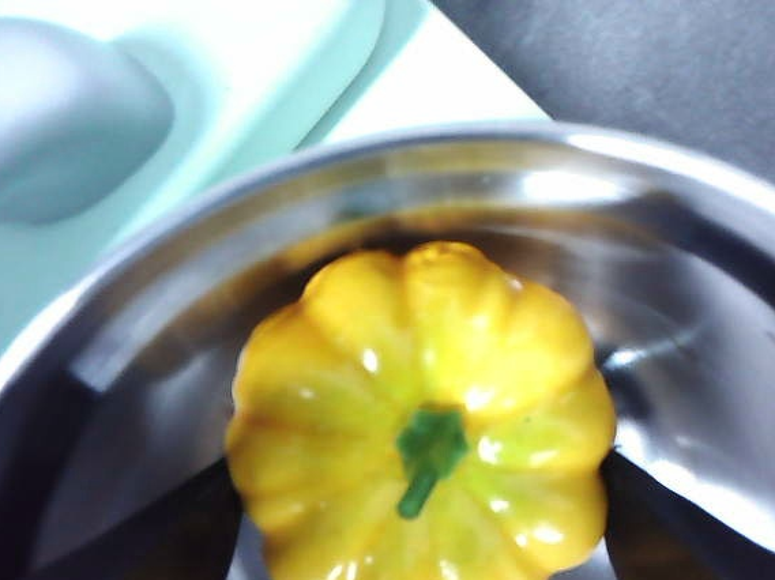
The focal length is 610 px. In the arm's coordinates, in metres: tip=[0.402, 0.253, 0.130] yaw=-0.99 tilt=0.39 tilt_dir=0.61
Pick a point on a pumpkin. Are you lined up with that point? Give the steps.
Pumpkin: pixel (428, 441)
Where the gripper would land: (423, 472)
Gap right in the image: about 0.001 m
Gap up in the image: about 0.011 m
Image right, in the arm's axes = (cos(yaw), sin(yaw)) = (cos(-0.99), sin(-0.99)) = (0.549, -0.836)
Image up, in the arm's axes = (-sin(yaw), cos(yaw)) = (0.836, 0.549)
Move = gap right * image right + gap up * image up = 0.001 * (0.549, -0.836) + 0.011 * (0.836, 0.549) = (0.010, 0.005) m
Goal = tip + move = (0.402, 0.253) + (0.010, 0.005) = (0.412, 0.258) m
Length of the move = sqrt(0.010^2 + 0.005^2) = 0.011 m
Lined up (within 0.02 m)? 0.011 < 0.02, so yes
